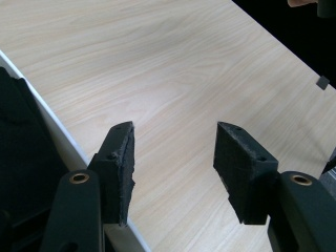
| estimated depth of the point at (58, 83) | 28.1 centimetres |
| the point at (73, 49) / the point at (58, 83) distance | 6.6 centimetres |
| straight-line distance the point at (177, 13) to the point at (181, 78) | 17.8 centimetres |
